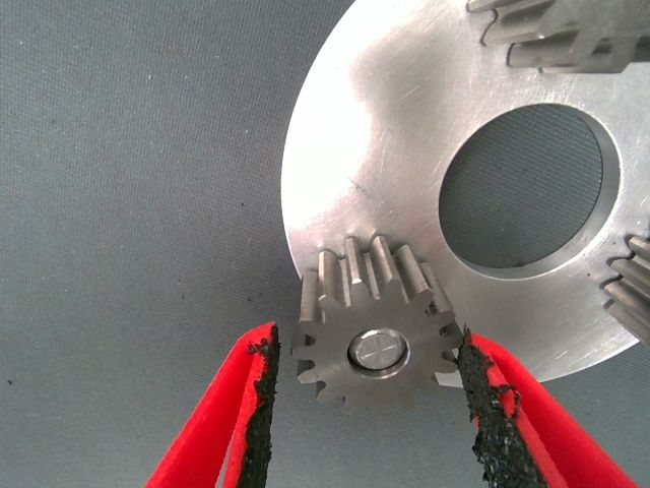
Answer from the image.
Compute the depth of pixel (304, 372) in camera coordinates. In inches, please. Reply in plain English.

Looks like 3.8 inches.

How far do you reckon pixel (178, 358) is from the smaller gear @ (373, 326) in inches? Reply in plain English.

Around 3.3 inches.

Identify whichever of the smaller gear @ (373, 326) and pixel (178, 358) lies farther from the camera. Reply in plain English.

It would be pixel (178, 358).

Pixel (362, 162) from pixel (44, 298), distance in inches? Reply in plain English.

~4.4 inches

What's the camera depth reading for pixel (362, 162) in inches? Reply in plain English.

Around 4.2 inches.

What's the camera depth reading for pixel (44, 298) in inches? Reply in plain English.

Estimated at 5.1 inches.

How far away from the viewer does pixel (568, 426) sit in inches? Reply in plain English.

Its depth is about 2.6 inches.

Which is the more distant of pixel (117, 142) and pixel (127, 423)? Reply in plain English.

Pixel (127, 423) is farther.

